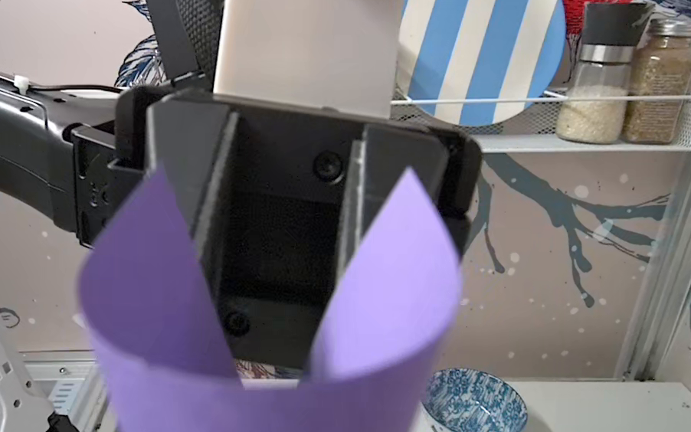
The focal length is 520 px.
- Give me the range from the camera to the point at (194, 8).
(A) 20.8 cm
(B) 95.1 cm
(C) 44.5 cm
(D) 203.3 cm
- A
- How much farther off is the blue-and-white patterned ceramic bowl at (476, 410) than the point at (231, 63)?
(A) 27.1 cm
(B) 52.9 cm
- B
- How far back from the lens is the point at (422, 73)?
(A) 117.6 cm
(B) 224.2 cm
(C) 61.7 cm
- C
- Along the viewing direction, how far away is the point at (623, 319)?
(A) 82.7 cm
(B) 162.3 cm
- A
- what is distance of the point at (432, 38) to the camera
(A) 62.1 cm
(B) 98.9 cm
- A
